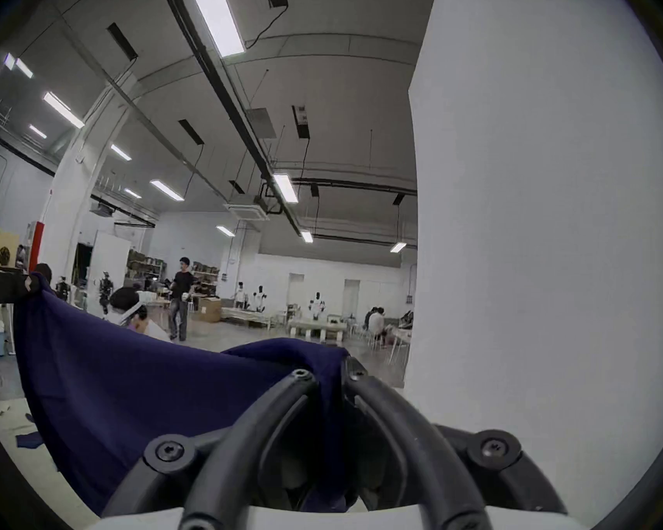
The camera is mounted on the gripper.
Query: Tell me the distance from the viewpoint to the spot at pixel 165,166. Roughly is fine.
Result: 613 cm
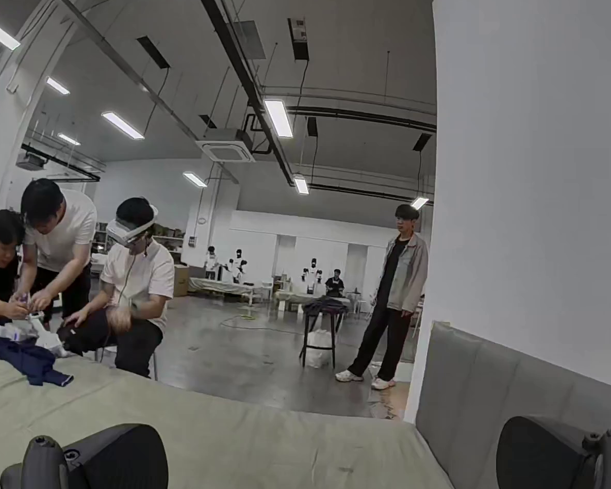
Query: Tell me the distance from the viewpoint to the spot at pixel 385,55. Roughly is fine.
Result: 491 cm
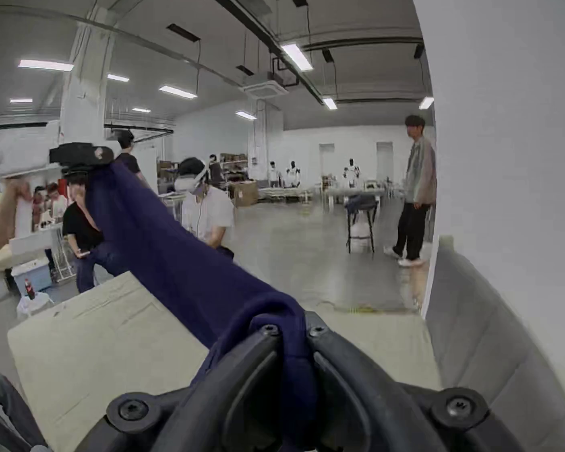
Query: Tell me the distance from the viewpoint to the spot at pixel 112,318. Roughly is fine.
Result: 93 cm
